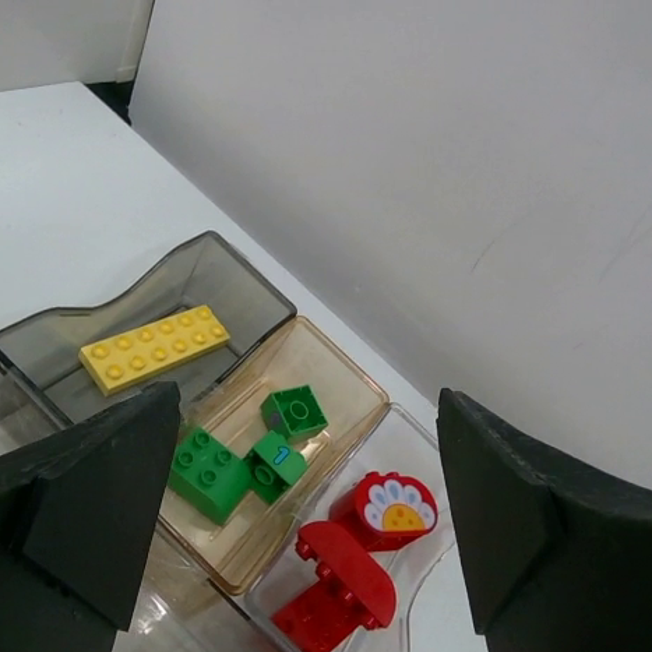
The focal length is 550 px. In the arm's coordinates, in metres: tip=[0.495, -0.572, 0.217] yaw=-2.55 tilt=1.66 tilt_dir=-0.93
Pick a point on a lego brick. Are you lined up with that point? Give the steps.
Lego brick: pixel (210, 478)
Going straight down, the gripper lands at: (132, 611)
Error right in the picture: about 0.021 m
Error up in the picture: about 0.067 m
Picture right, in the arm's axes = (cos(yaw), sin(yaw)) = (cos(-2.55), sin(-2.55)) = (-0.830, -0.558)
Picture up, in the arm's axes = (-sin(yaw), cos(yaw)) = (0.558, -0.830)
Move = error right * picture right + error up * picture up = 0.021 * (-0.830, -0.558) + 0.067 * (0.558, -0.830) = (0.020, -0.067) m
Target = tip + move = (0.495, -0.572) + (0.020, -0.067) = (0.515, -0.639) m
Length of the move = sqrt(0.020^2 + (-0.067)^2) = 0.070 m
Lined up (within 0.02 m)? 0.070 >= 0.02, so no
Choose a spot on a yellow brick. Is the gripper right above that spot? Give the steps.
Yellow brick: pixel (138, 355)
Going straight down, the gripper lands at: (132, 611)
Error right in the picture: about -0.036 m
Error up in the picture: about 0.138 m
Picture right, in the arm's axes = (cos(yaw), sin(yaw)) = (cos(-2.55), sin(-2.55)) = (-0.830, -0.558)
Picture up, in the arm's axes = (-sin(yaw), cos(yaw)) = (0.558, -0.830)
Move = error right * picture right + error up * picture up = -0.036 * (-0.830, -0.558) + 0.138 * (0.558, -0.830) = (0.107, -0.094) m
Target = tip + move = (0.495, -0.572) + (0.107, -0.094) = (0.602, -0.666) m
Length of the move = sqrt(0.107^2 + (-0.094)^2) = 0.142 m
Lined up (within 0.02 m)? 0.142 >= 0.02, so no
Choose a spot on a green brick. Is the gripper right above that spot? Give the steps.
Green brick: pixel (278, 467)
Going straight down, the gripper lands at: (132, 611)
Error right in the picture: about 0.055 m
Error up in the picture: about 0.076 m
Picture right, in the arm's axes = (cos(yaw), sin(yaw)) = (cos(-2.55), sin(-2.55)) = (-0.830, -0.558)
Picture up, in the arm's axes = (-sin(yaw), cos(yaw)) = (0.558, -0.830)
Move = error right * picture right + error up * picture up = 0.055 * (-0.830, -0.558) + 0.076 * (0.558, -0.830) = (-0.003, -0.094) m
Target = tip + move = (0.495, -0.572) + (-0.003, -0.094) = (0.492, -0.666) m
Length of the move = sqrt((-0.003)^2 + (-0.094)^2) = 0.094 m
Lined up (within 0.02 m)? 0.094 >= 0.02, so no
